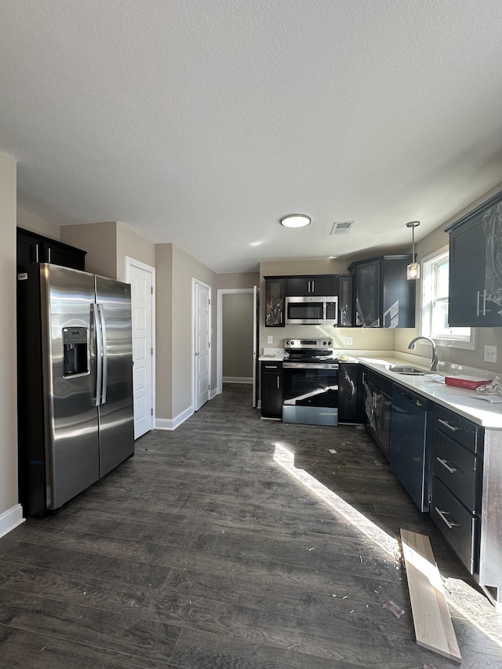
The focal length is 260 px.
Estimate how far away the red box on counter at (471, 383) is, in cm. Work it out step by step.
Edge pixels: (444, 378), (491, 382)
True size ~ 36.6 cm
Apparent size = sqrt((491 - 444)**2 + (382 - 378)**2) = 47 px
Depth = focal length * true size / apparent size = 260 * 36.6 / 47 = 202.5 cm
